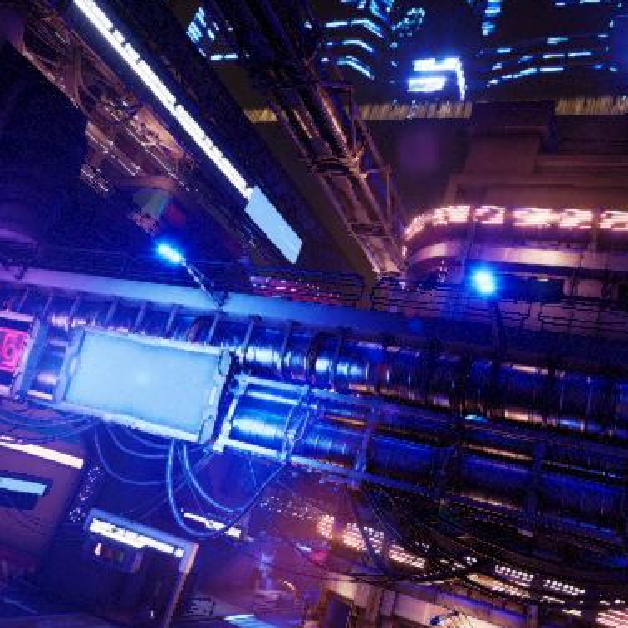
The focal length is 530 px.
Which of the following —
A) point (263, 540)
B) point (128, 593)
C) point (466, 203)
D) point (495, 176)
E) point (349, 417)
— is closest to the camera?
point (349, 417)

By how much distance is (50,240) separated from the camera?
32.2 meters

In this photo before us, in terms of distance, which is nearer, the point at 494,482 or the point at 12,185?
the point at 494,482

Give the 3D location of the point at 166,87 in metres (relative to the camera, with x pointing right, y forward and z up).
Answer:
(-13.68, 55.65, 21.85)

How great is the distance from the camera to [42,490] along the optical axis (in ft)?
101

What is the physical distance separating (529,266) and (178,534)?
3204 cm

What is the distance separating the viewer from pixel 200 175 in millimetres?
62719

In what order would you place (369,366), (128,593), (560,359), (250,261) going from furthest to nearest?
(250,261)
(128,593)
(369,366)
(560,359)

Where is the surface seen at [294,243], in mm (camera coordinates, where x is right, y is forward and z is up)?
(-2160, 77032, 9820)

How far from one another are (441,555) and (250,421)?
753 cm

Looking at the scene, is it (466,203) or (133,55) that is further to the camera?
(133,55)

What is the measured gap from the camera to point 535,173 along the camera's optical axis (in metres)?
24.4

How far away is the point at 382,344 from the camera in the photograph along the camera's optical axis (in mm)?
16207

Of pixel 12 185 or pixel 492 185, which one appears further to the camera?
pixel 12 185

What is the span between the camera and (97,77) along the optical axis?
51.7 metres

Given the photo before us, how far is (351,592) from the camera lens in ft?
59.0

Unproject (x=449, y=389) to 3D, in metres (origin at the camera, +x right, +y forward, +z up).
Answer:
(3.98, 14.97, -2.22)

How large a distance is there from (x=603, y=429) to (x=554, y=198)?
13784 mm

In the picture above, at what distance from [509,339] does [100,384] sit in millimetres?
14403

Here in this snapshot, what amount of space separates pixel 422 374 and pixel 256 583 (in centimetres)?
4847

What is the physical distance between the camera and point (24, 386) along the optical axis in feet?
72.8

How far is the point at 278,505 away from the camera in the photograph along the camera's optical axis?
6819cm

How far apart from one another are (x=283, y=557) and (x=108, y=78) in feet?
170
